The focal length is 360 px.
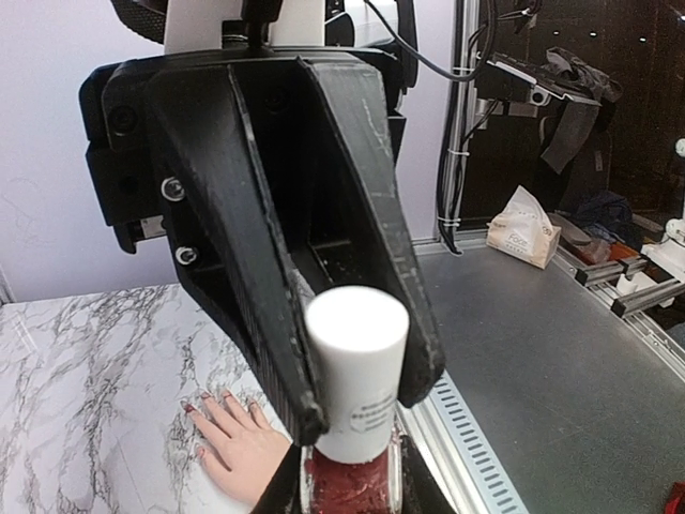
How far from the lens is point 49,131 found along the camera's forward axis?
0.467 m

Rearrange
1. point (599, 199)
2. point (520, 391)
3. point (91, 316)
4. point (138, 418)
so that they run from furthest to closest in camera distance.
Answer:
1. point (599, 199)
2. point (91, 316)
3. point (520, 391)
4. point (138, 418)

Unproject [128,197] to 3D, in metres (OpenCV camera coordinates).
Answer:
(-0.067, -0.020, 0.096)

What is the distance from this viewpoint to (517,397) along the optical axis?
40.4 cm

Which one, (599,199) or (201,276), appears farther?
(599,199)

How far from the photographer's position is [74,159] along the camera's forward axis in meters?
0.507

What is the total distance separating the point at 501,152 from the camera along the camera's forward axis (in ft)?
3.887

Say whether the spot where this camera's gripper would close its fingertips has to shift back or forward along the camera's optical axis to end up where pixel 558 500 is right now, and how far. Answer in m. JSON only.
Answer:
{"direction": "forward", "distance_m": 0.184}

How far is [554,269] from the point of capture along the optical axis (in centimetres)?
66.2

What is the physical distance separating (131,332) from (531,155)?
1.334 m

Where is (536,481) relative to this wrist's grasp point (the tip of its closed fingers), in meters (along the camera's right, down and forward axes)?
(0.198, 0.178, 0.208)

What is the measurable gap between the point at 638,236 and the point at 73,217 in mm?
1833

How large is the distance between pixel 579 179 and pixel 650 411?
120.3 cm

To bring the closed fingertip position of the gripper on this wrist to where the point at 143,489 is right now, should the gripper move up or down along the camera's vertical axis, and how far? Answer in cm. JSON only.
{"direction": "down", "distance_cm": 18.3}

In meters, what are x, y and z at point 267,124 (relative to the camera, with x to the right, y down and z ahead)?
(-0.020, -0.034, 0.083)

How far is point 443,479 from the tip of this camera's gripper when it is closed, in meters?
0.294

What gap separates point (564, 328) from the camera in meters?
0.510

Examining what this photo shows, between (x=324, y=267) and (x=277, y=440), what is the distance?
297mm

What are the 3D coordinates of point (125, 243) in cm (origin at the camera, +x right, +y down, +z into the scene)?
(-8.3, -0.8, 11.7)

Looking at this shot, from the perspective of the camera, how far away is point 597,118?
1.116 meters

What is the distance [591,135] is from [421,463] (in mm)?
1610

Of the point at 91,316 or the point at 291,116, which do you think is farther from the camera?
the point at 91,316

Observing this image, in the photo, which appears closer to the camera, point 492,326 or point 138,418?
point 138,418

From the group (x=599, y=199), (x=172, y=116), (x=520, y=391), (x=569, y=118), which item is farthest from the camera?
(x=599, y=199)

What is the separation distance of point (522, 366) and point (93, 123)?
51.7 centimetres

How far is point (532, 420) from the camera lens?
1.220ft

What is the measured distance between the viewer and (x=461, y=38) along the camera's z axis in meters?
0.545
